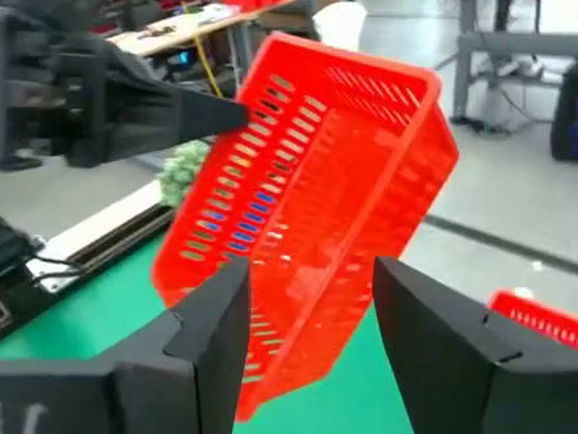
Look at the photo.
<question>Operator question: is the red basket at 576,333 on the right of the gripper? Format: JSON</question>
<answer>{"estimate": true}</answer>
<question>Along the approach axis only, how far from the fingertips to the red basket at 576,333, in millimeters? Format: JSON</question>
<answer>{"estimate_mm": 244}</answer>
